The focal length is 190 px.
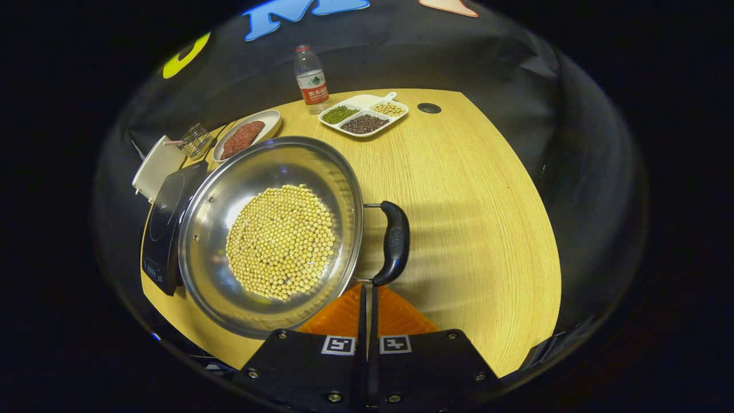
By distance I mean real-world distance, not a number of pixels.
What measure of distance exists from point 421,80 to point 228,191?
21.81 inches

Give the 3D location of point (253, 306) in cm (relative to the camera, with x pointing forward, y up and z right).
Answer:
(15.9, -13.0, -13.7)

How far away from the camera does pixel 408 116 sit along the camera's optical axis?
327 mm

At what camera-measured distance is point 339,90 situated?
16.58 inches

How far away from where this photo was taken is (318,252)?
19.9 cm

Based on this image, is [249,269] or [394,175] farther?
[394,175]

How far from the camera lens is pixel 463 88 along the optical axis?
36.9cm

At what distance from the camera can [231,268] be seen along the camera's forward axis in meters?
0.194

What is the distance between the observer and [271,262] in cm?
19.6

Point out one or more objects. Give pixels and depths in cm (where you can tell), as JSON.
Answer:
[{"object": "white toaster", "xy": [155, 172]}, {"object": "glass", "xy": [196, 141]}, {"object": "steel pot", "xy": [213, 229], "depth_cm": 21.1}, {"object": "water bottle", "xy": [311, 80]}, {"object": "black induction cooktop", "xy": [164, 215]}]

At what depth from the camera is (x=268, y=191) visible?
248 mm

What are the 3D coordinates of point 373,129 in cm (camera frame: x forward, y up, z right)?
(29.4, 16.1, 1.0)

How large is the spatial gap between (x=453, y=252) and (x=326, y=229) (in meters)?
0.150

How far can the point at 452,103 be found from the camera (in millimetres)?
349

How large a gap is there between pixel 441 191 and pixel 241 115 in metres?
0.695

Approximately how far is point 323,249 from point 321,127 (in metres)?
0.292

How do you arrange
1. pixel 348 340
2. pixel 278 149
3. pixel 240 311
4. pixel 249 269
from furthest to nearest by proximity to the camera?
pixel 278 149 → pixel 249 269 → pixel 240 311 → pixel 348 340

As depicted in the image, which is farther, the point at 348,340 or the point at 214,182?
the point at 214,182
